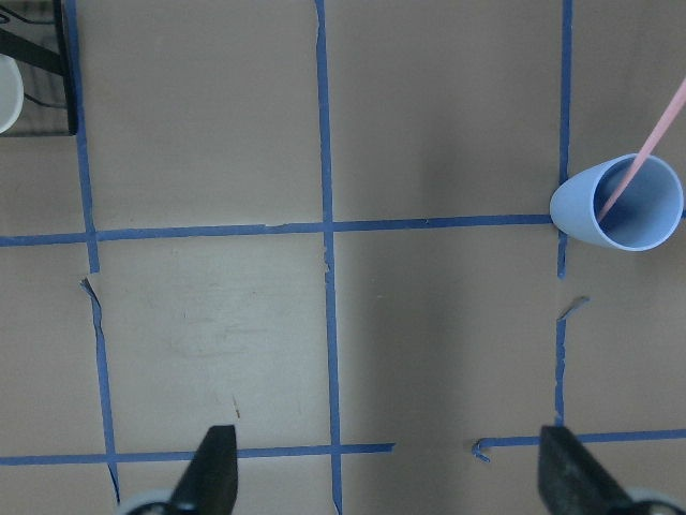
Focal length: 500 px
Give the sideways, vertical and forward/back distances from the fingertips to the pink chopstick at pixel x=646, y=149. Use cm.
21.9 centimeters right, 11.8 centimeters up, 23.3 centimeters forward

